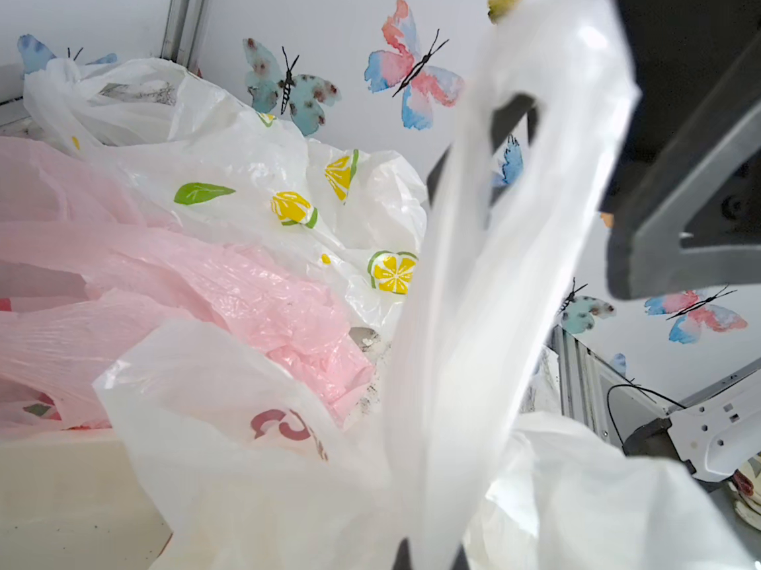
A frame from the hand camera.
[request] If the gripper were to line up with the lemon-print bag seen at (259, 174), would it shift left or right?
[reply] left
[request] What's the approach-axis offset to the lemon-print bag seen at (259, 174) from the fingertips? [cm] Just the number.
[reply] 37.3
